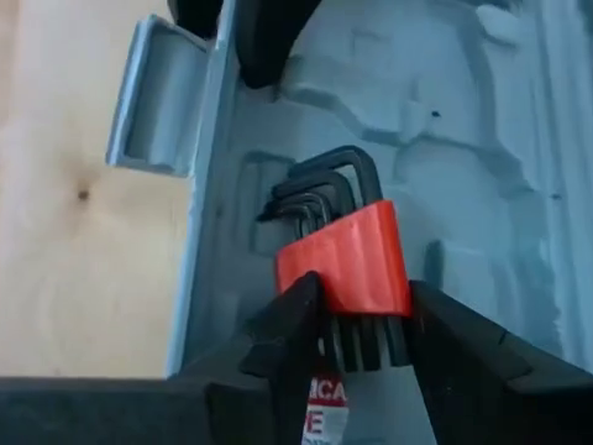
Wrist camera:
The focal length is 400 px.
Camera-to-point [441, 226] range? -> Around 14.1 centimetres.
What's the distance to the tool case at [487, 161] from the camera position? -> It's roughly 15.2 centimetres from the lens.
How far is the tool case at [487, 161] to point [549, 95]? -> roughly 4.2 centimetres
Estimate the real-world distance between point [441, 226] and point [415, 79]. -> About 5.9 centimetres.
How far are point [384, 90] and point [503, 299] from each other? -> Around 8.8 centimetres.
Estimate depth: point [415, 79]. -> I'd say 15.3 centimetres.
